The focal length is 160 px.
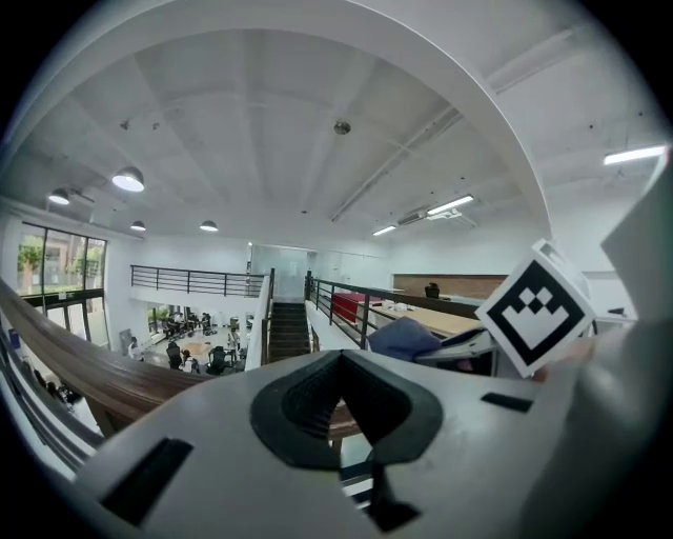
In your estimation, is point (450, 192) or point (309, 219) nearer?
point (450, 192)

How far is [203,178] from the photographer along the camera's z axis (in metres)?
3.366

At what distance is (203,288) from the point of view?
5.029 metres

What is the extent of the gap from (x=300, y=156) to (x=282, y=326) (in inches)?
194.88

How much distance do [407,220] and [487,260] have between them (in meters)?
2.572

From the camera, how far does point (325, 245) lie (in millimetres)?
6639

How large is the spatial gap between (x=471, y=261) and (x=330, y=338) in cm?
451.0

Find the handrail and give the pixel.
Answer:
[96, 374]

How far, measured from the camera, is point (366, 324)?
1946 millimetres

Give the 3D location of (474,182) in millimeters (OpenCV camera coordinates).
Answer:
(3069, -2076, 2729)

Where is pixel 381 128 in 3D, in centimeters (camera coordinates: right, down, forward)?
(69.3, -248.7, 215.7)

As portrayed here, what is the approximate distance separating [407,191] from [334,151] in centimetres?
216.9

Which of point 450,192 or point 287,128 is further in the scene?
point 450,192

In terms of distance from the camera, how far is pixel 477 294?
374.8 centimetres

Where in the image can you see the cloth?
[405, 338]

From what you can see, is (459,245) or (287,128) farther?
(459,245)

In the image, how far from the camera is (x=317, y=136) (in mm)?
2473

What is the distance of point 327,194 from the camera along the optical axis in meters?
4.742

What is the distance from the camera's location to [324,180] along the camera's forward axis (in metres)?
3.993
